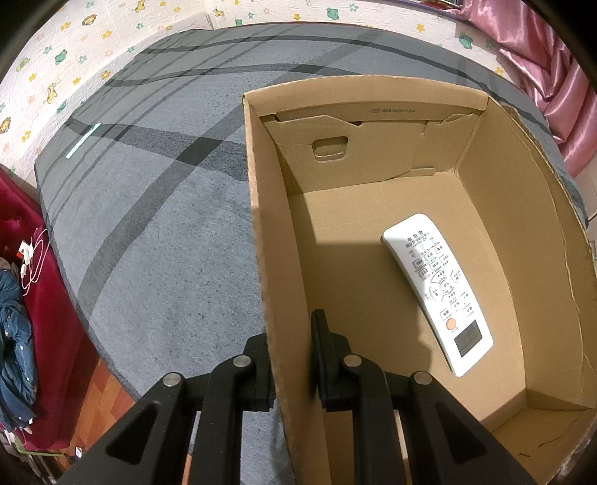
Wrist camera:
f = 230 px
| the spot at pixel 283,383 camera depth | 6 cm |
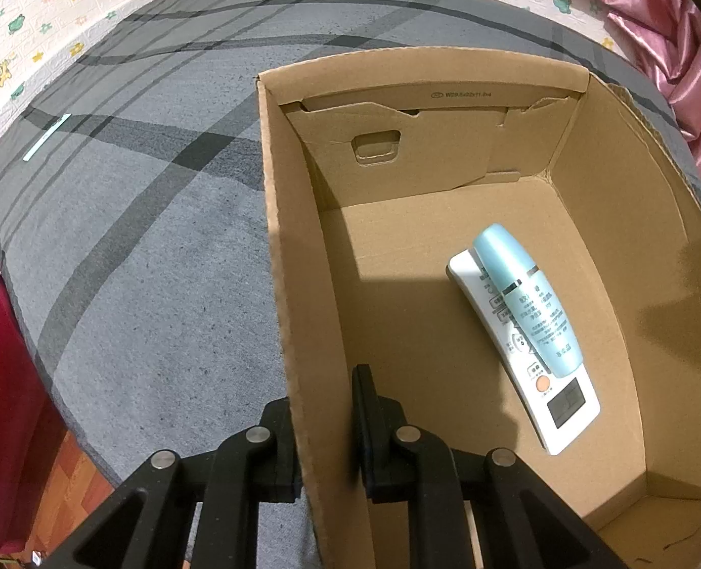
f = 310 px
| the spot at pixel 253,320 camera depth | 19 cm |
